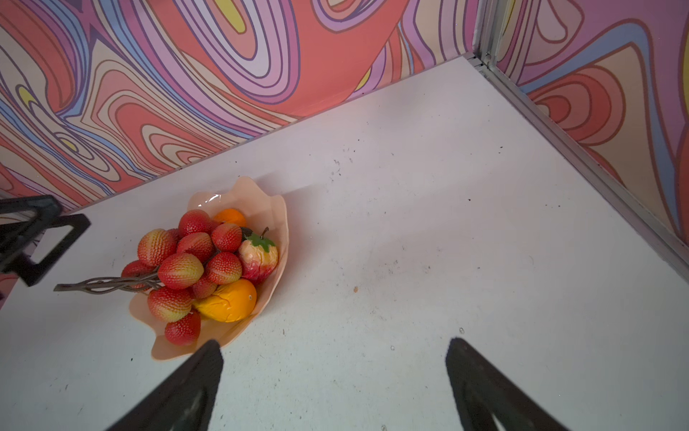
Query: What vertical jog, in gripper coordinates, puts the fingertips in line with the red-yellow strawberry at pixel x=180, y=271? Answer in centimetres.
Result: The up/down offset of the red-yellow strawberry at pixel x=180, y=271 from the tool axis, in the gripper frame, is 9 centimetres down.
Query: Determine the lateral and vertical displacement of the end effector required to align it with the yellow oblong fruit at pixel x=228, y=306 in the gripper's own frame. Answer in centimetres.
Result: To center the yellow oblong fruit at pixel x=228, y=306 on the tool axis, the gripper moves 12 centimetres to the left and 14 centimetres down.
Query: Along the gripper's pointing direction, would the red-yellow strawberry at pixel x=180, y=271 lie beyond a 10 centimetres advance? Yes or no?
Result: Yes.
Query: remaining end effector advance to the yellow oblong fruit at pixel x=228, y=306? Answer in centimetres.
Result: About 16 centimetres.
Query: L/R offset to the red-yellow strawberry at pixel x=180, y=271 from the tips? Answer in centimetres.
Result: Maybe 17 centimetres to the left.
